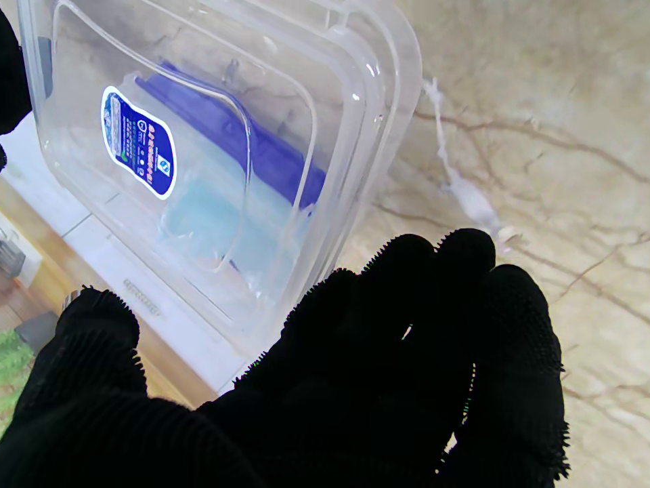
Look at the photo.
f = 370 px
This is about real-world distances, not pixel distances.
1. How far from the spot at (543, 374) is the spot at (230, 373)? Roughly is fine.
The direct distance between the spot at (230, 373) and the spot at (543, 374) works out to 464 mm.
2. Hey, which is nearer the camera, the spot at (275, 128) or the spot at (49, 254)?
Out of the spot at (275, 128) and the spot at (49, 254), closest to the camera is the spot at (275, 128).
3. Could you check which is nearer to the camera, the spot at (543, 374) or the spot at (80, 224)?
Of the spot at (543, 374) and the spot at (80, 224), the shallower in depth is the spot at (543, 374).
4. Which is at less depth: the spot at (206, 52) or the spot at (13, 331)?
In the comparison between the spot at (206, 52) and the spot at (13, 331), the closer to the camera is the spot at (206, 52).
5. Tell me the distance from the camera to the spot at (230, 373). Roughly is fine.
From the viewpoint of this photo, the spot at (230, 373) is 496 mm away.
